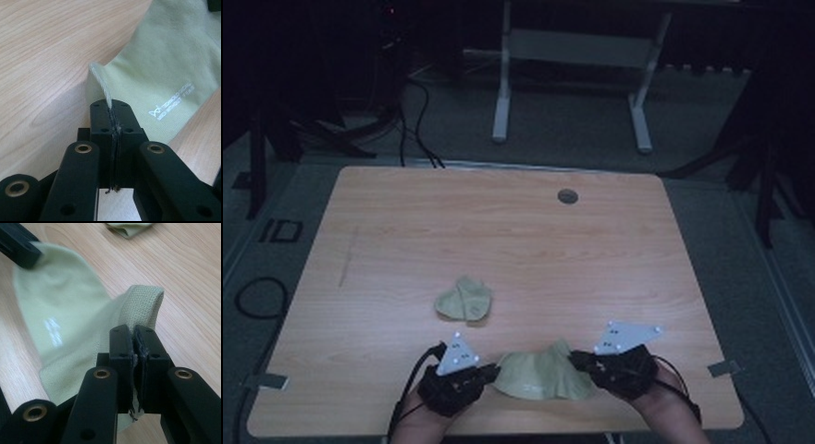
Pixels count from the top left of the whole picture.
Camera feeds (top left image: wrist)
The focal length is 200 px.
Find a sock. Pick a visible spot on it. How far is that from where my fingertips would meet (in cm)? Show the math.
Where the fingertips would meet: pixel (107, 122), depth ≈ 11.2 cm
Sock: pixel (180, 69), depth ≈ 14.8 cm
Ahead = object depth - fingertip depth = 14.8 - 11.2 = 3.6 cm
Right of the fingertips ≈ 5.8 cm
Down from the fingertips ≈ -3.7 cm
Straight-line distance = √(ahead² + right² + down²) = √(3.6² + 5.8² + (-3.7)²) = 7.8 cm
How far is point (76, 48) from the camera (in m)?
0.198
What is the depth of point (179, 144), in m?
0.158
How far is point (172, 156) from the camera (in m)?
0.067
